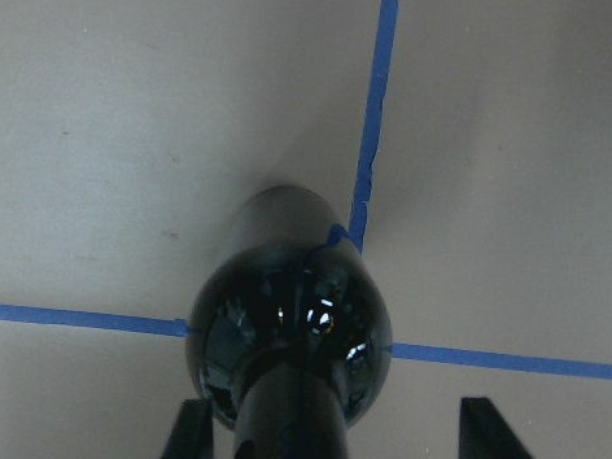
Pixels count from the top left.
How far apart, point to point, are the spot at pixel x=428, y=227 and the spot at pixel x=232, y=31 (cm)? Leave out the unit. 16.0
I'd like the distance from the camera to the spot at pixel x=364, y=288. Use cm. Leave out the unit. 20.5
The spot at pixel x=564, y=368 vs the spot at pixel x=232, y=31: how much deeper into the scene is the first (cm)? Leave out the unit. 5.4
